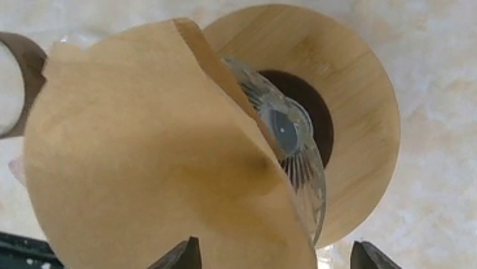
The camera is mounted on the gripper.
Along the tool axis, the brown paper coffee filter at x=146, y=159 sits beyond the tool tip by 4.4 cm.
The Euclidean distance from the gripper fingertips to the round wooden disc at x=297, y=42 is 11.8 cm.
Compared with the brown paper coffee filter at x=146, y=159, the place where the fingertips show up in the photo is lower.
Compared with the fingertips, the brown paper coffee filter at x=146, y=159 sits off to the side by 4.7 cm left.
